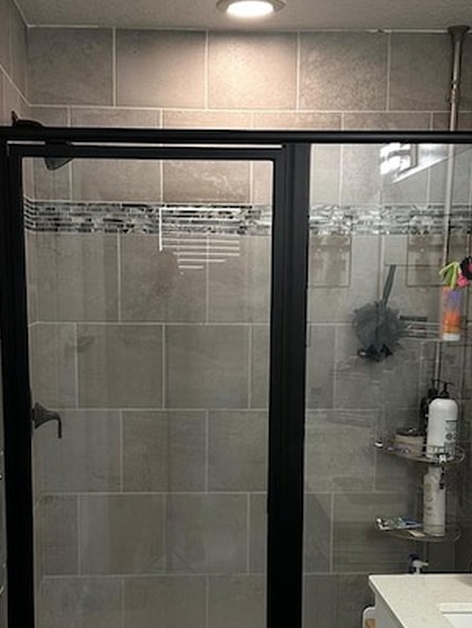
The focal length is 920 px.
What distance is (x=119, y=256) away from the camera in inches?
101

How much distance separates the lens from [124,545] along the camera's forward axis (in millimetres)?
2644

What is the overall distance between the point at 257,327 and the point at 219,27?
3.65ft

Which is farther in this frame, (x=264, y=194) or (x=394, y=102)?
(x=394, y=102)

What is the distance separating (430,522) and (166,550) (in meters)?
0.77

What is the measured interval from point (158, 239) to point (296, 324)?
443 mm

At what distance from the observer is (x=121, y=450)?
8.60ft

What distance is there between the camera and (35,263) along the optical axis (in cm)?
246

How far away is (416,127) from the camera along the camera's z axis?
3.26 m

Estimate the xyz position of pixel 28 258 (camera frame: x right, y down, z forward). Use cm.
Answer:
(-54, -14, 244)

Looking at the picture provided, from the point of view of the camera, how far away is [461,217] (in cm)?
257

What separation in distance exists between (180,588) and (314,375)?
0.75m

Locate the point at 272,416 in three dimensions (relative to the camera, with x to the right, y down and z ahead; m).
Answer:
(0.10, 0.28, 2.55)

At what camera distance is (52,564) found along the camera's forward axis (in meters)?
2.56

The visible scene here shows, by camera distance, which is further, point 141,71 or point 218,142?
point 141,71

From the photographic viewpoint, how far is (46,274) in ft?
8.15

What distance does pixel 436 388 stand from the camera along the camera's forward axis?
8.51 feet

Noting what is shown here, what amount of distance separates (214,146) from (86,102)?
0.84 m

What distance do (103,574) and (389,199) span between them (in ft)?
4.38

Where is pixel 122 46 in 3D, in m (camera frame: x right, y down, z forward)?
(-0.37, -0.87, 3.14)
